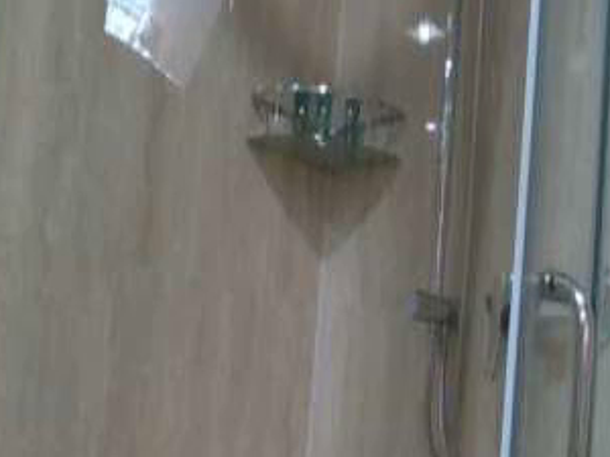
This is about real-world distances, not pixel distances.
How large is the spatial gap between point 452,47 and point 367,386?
19.88 inches

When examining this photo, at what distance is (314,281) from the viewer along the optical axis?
1435 millimetres

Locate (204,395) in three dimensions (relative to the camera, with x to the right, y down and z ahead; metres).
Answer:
(-0.187, 0.240, 1.280)

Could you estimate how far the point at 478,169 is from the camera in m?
1.134

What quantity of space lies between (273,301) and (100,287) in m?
0.355

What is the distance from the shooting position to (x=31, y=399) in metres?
1.085

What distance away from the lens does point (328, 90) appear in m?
1.292

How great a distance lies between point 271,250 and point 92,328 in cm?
38.0

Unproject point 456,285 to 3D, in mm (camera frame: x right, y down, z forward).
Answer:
(267, 73, 1129)

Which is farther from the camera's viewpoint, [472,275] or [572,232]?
[472,275]

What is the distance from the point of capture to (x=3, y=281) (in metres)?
1.066

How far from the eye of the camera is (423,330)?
1.192 metres

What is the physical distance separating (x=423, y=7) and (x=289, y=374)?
0.615 metres

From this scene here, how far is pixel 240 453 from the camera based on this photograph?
132.3cm

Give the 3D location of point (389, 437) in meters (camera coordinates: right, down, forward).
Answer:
(0.162, 0.293, 1.213)

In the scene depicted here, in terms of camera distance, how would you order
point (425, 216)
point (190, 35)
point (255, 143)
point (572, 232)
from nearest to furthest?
point (190, 35) < point (572, 232) < point (425, 216) < point (255, 143)

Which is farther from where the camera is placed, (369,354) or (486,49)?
(369,354)

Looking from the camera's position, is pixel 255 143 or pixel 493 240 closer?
pixel 493 240

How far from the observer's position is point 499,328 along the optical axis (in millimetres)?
1061

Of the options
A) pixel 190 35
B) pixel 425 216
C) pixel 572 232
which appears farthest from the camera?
pixel 425 216

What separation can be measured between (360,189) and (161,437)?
0.533 meters

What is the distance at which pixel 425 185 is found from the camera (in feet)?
4.042

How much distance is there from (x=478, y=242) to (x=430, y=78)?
0.879 ft
